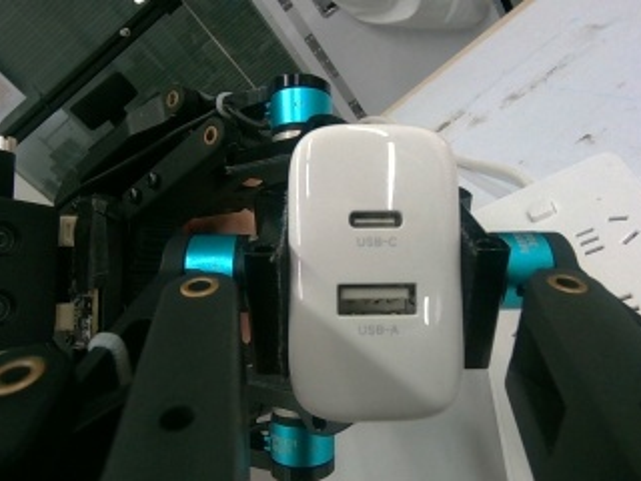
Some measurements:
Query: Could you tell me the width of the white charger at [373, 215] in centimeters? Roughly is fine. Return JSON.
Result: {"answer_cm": 3}
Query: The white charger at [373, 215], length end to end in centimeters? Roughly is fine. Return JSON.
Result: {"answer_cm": 6}
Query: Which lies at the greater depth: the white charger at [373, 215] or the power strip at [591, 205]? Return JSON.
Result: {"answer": "power strip"}
